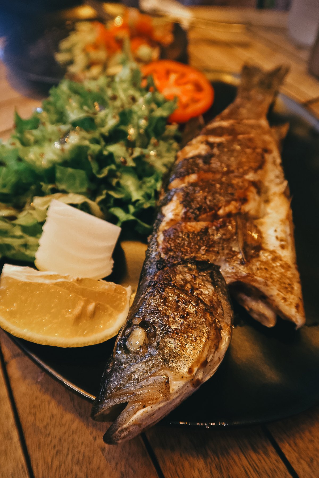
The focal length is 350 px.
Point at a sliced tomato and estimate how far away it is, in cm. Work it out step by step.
Location: (181, 87)
Endpoints: (152, 62), (206, 110)
Apparent span = sqrt((206 - 152)^2 + (110 - 62)^2) = 72 px
Actual span: about 5.7 cm
Depth = focal length * actual span / apparent span = 350 * 5.7 / 72 = 27.7 cm
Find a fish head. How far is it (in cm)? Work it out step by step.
Location: (165, 349)
Endpoints: (107, 442), (215, 267)
Apparent span = sqrt((215 - 107)^2 + (442 - 267)^2) = 206 px
Actual span: about 8.0 cm
Depth = focal length * actual span / apparent span = 350 * 8.0 / 206 = 13.6 cm
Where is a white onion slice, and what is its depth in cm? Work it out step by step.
Location: (76, 243)
Endpoints: (43, 230), (111, 257)
Apparent span = sqrt((111 - 43)^2 + (257 - 230)^2) = 73 px
Actual span: about 3.8 cm
Depth = focal length * actual span / apparent span = 350 * 3.8 / 73 = 18.2 cm
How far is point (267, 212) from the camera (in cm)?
18.8
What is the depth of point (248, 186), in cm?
18.7
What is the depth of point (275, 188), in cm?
19.7
